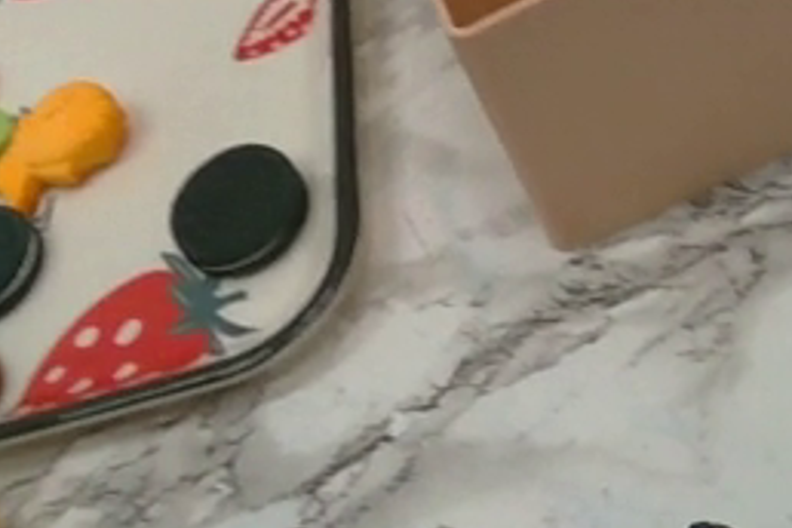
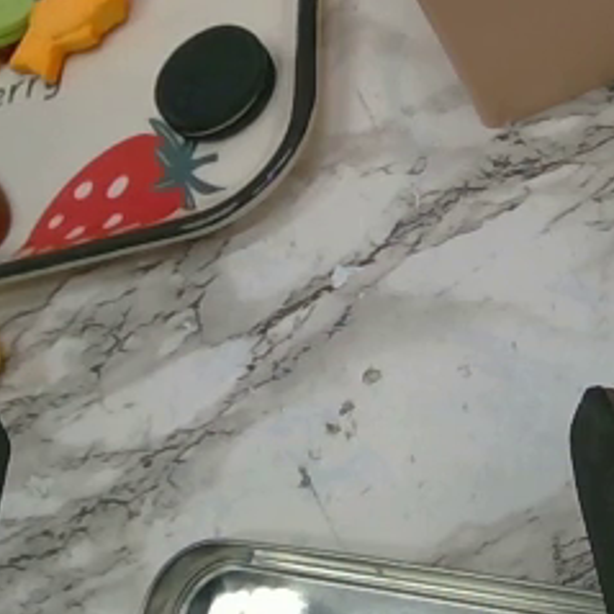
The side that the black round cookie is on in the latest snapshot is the left.
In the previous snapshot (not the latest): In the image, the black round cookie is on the left.
